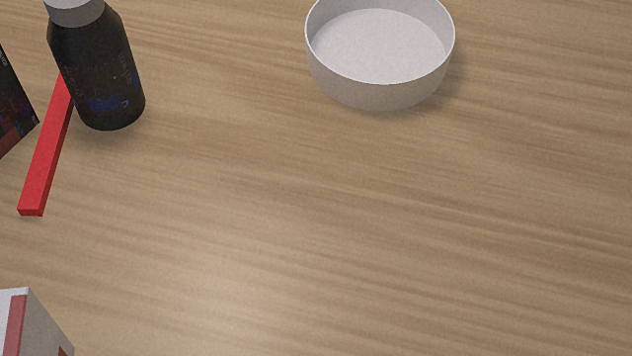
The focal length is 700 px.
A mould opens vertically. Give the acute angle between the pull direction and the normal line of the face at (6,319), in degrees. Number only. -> 0
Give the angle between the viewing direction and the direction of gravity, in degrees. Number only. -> 35
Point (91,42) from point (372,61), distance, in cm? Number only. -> 18.0
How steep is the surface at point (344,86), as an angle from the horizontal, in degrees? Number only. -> 88
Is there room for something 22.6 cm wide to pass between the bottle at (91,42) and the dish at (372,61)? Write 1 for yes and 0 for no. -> 0
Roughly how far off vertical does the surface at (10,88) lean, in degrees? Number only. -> 0
